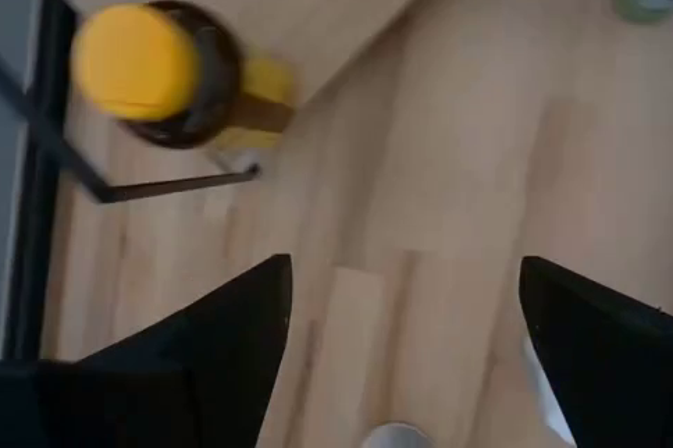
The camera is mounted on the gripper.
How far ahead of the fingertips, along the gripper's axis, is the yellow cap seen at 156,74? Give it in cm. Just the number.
9.6
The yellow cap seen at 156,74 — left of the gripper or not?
yes
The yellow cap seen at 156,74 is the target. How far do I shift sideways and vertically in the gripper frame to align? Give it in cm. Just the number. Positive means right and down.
[-10.1, -4.1]
